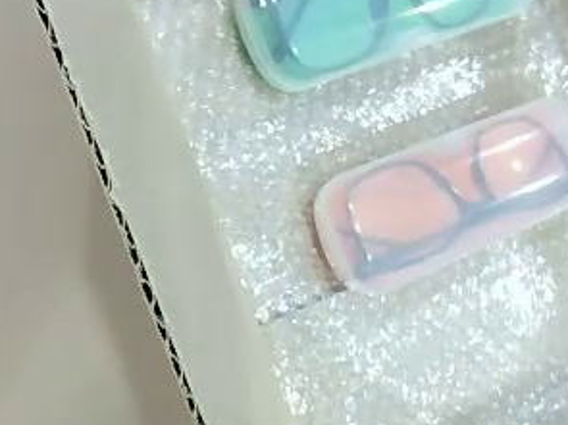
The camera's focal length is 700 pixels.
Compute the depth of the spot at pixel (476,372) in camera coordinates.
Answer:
About 37.0 cm.
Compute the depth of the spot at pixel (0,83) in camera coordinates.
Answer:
About 30.6 cm.
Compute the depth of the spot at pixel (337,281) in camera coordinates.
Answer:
About 35.0 cm.
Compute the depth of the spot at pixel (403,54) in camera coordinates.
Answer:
About 36.4 cm.
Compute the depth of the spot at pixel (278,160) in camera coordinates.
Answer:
About 34.5 cm.
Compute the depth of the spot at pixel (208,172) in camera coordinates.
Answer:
About 33.4 cm.
